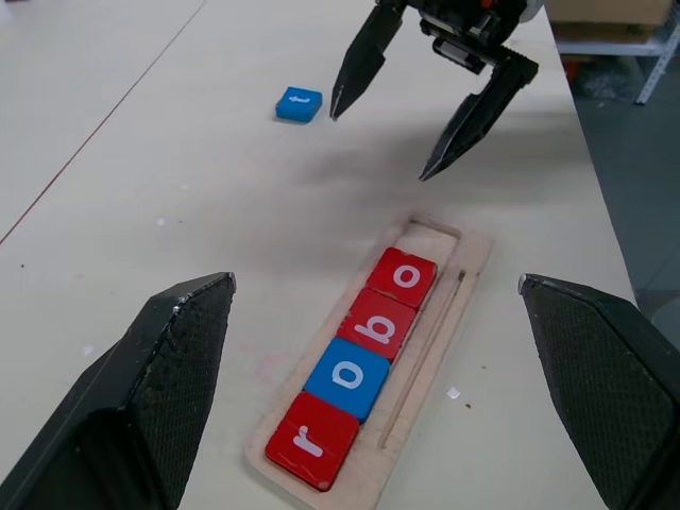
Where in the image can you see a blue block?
299,102
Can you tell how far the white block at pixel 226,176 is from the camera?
not in view
